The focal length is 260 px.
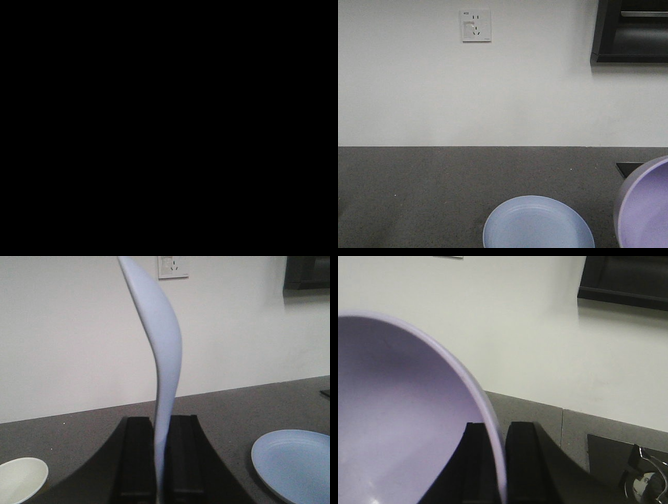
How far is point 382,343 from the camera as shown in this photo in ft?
0.434

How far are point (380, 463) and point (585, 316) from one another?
1.902 ft

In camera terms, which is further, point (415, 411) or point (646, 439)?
point (646, 439)

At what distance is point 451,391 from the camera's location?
0.467 ft

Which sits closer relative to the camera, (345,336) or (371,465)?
(345,336)

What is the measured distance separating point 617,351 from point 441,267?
1.632 ft

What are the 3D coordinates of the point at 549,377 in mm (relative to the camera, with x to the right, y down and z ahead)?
(130, -6, 715)

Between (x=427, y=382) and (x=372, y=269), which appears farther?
(x=372, y=269)

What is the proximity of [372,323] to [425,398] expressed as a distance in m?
0.055

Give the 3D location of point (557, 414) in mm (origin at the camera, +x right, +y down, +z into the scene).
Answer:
(148, 92, 710)

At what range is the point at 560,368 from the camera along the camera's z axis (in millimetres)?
696

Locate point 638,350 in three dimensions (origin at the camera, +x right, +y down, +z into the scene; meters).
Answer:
(0.326, -0.071, 0.629)

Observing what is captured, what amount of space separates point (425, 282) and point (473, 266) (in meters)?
0.146

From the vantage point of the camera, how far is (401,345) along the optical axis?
131mm

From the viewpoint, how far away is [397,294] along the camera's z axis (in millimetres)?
735

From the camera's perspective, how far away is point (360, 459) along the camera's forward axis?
0.162 meters

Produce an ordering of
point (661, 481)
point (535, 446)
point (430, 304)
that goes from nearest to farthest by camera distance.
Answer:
point (535, 446) < point (661, 481) < point (430, 304)

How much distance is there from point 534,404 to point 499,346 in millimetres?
192

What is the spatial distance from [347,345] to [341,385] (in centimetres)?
3.0

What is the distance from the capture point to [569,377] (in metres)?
0.700

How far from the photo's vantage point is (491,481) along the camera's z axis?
0.261ft

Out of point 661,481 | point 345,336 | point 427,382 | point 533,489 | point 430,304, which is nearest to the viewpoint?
point 533,489
